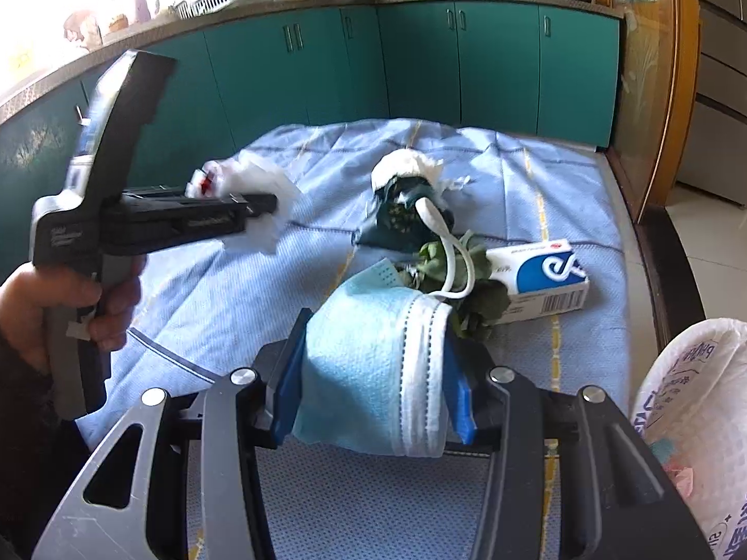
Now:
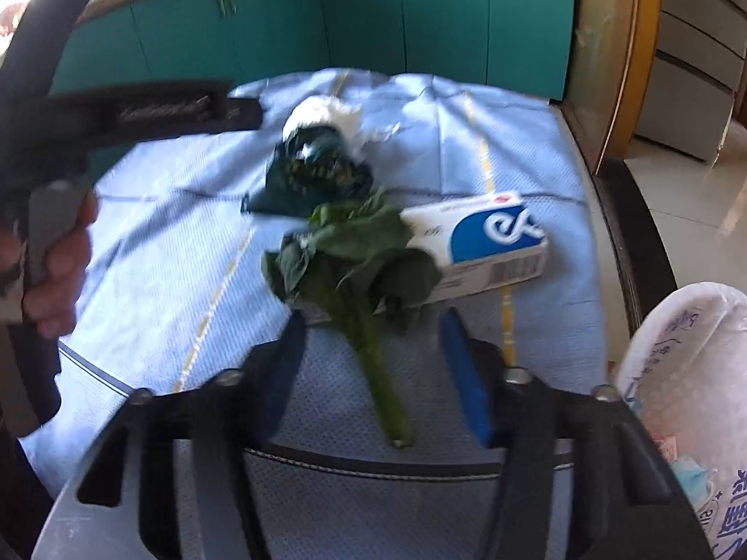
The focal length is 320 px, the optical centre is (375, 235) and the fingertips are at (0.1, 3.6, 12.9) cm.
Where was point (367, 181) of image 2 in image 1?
[451, 225]
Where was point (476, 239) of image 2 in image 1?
[536, 276]
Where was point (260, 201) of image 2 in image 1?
[370, 236]
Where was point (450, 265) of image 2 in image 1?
[516, 295]
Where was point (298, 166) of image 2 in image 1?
[399, 209]
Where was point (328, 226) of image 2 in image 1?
[434, 259]
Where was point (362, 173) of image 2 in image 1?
[447, 218]
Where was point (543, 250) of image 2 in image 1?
[585, 287]
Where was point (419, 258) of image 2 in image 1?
[498, 287]
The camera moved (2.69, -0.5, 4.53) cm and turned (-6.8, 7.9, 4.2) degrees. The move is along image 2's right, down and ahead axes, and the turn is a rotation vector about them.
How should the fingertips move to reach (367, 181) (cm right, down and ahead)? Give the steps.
In image 1: (451, 225)
Lens distortion: small
With the camera's turn undone = (451, 225) rotated by (6.8, -7.9, -4.2) degrees = (404, 183)
Shift in x = 404 - 367 = 37 px
Pixels from centre = 404 - 375 = 29 px
Depth = (focal length × move right - pixels from centre × move ahead) / shift = (320 × 2.69 - 29 × 4.53) / 37 = (860.8 - 131.37) / 37 = 729.43 / 37 = 19.7 cm
Right of the camera = (x - centre x) × depth / focal length = (367 - 375) × 19.7 / 320 = -0.5 cm
Down from the camera = (y - centre y) × depth / focal length = (181 - 235) × 19.7 / 320 = -3.3 cm
From the fingertips = (right, down, depth) - fingertips = (-0.5, -3.3, 19.7) - (0.1, 3.6, 12.9) = (-0.6, -6.9, 6.8) cm
Between the fingers? no
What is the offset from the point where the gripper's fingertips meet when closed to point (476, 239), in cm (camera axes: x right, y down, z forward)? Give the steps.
In image 1: (536, 276)
Lens distortion: too large to triangulate
Depth ≈ 15.3 cm
Right of the camera ≈ 5.0 cm
Down from the camera ≈ 0.2 cm
From the fingertips = (right, down, depth) - fingertips = (5.0, 0.2, 15.3) - (0.1, 3.6, 12.9) = (4.9, -3.4, 2.4) cm
Between the fingers? no
